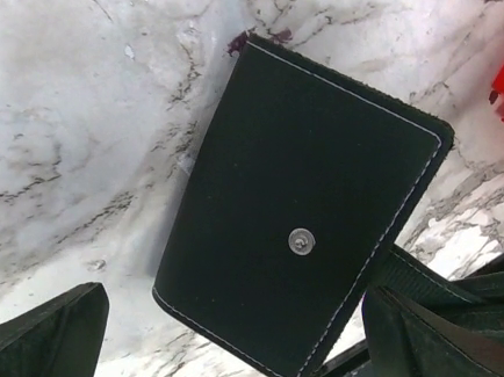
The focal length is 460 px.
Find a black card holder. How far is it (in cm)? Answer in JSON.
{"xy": [316, 165], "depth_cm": 14.4}
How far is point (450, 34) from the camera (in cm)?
20.0
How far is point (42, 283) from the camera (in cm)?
16.9
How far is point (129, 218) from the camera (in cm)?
17.2
